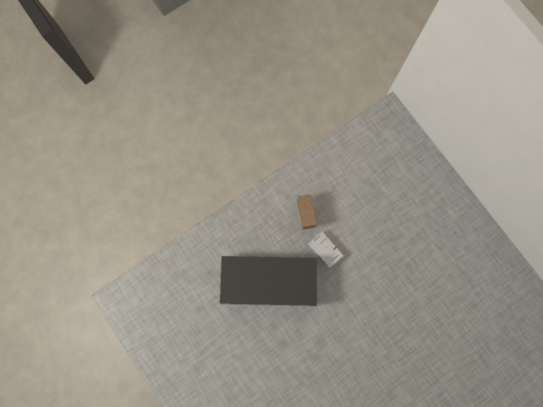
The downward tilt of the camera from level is 79°.
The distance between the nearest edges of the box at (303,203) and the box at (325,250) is 1.9 cm.
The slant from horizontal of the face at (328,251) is 0°.
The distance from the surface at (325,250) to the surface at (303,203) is 12.3 cm.
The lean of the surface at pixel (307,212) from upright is 90°.
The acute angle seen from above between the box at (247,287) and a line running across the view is 1°.
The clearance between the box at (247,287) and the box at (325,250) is 1.1 cm.
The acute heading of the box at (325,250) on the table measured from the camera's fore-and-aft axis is 38°.
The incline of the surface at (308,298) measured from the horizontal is 0°.
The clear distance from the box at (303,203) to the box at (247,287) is 7.1 cm.
